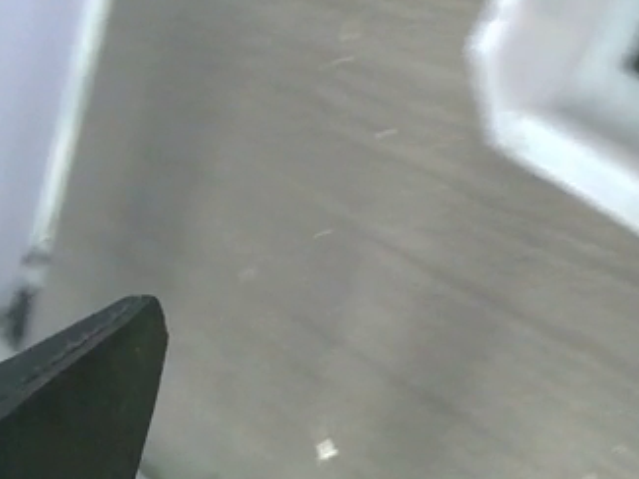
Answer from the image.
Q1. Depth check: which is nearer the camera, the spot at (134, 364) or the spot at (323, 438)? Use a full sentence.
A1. Between the spot at (134, 364) and the spot at (323, 438), the one closer to the camera is the spot at (134, 364).

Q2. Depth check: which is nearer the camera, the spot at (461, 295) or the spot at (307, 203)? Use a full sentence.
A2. Between the spot at (461, 295) and the spot at (307, 203), the one closer to the camera is the spot at (461, 295).

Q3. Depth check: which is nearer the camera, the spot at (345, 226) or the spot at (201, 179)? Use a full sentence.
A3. Between the spot at (345, 226) and the spot at (201, 179), the one closer to the camera is the spot at (345, 226).

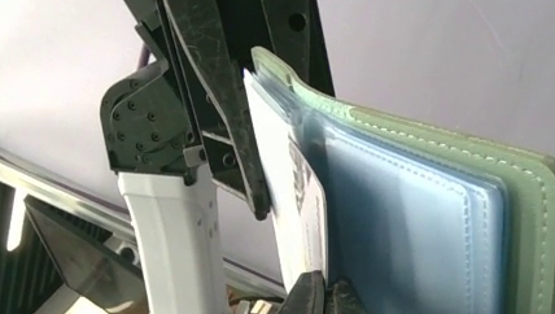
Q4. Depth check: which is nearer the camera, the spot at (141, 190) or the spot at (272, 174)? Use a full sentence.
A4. Between the spot at (141, 190) and the spot at (272, 174), the one closer to the camera is the spot at (272, 174).

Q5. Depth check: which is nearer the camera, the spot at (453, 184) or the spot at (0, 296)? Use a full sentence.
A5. Between the spot at (453, 184) and the spot at (0, 296), the one closer to the camera is the spot at (453, 184).

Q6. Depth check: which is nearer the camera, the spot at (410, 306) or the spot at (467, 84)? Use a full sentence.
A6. Between the spot at (410, 306) and the spot at (467, 84), the one closer to the camera is the spot at (410, 306).

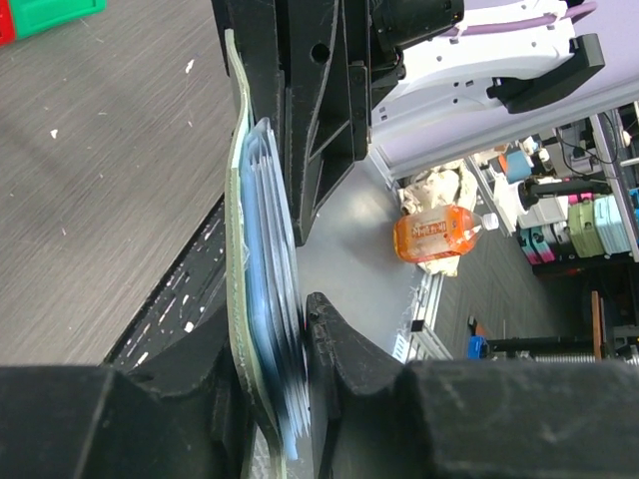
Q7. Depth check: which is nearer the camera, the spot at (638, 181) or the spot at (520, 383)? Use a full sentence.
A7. Between the spot at (638, 181) and the spot at (520, 383), the one closer to the camera is the spot at (520, 383).

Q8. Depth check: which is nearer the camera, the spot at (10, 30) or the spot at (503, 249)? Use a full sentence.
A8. Between the spot at (10, 30) and the spot at (503, 249), the one closer to the camera is the spot at (10, 30).

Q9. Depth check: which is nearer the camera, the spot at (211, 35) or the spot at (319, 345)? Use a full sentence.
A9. Between the spot at (211, 35) and the spot at (319, 345), the one closer to the camera is the spot at (319, 345).

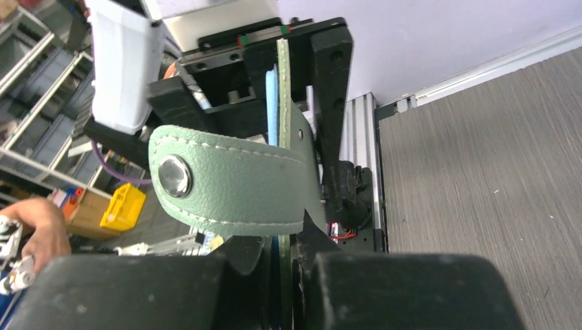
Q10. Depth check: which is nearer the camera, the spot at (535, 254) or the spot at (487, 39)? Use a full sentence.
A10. Between the spot at (535, 254) and the spot at (487, 39), the one closer to the camera is the spot at (535, 254).

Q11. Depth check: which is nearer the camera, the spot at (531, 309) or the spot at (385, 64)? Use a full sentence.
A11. Between the spot at (531, 309) and the spot at (385, 64), the one closer to the camera is the spot at (531, 309).

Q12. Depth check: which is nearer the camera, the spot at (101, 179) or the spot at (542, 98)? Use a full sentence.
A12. Between the spot at (101, 179) and the spot at (542, 98), the one closer to the camera is the spot at (542, 98).

